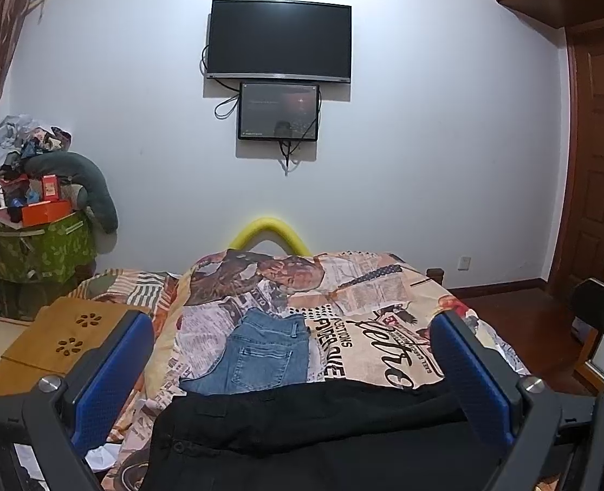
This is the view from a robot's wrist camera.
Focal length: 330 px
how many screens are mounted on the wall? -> two
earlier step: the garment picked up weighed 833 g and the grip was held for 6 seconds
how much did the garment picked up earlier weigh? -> it weighed 833 g.
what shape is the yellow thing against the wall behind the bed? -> a curved arch
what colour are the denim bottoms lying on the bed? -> blue
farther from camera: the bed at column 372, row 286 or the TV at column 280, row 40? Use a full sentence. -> In this photo, of the bed at column 372, row 286 and the TV at column 280, row 40, the more distant one is the TV.
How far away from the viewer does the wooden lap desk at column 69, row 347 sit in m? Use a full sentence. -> Along the camera's viewing axis, the wooden lap desk at column 69, row 347 is 0.65 m out.
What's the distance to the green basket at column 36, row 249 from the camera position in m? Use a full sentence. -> In this image, the depth of the green basket at column 36, row 249 is roughly 1.18 m.
